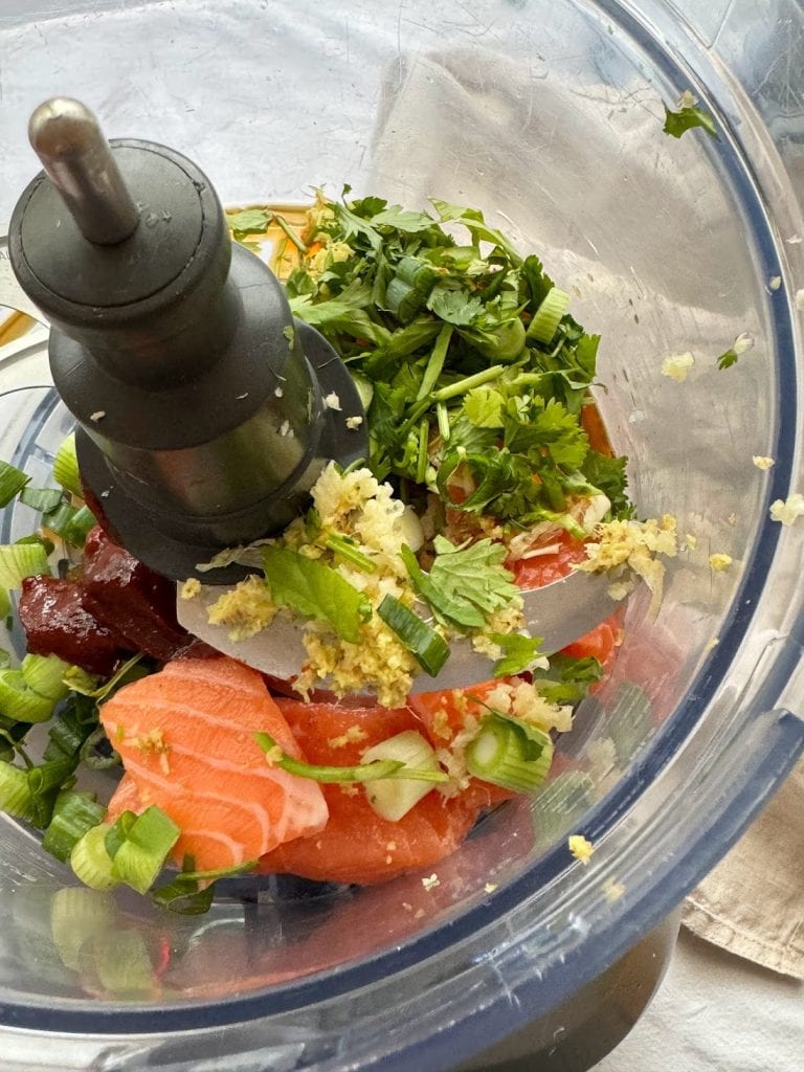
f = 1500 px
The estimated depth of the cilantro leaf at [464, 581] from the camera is 30.2cm.
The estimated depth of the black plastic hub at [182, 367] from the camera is 24.4cm.
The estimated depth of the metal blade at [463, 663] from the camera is 30.0cm.
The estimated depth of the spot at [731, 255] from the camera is 31.6cm.
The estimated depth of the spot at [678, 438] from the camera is 33.4cm.
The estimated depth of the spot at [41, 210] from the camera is 22.5cm.
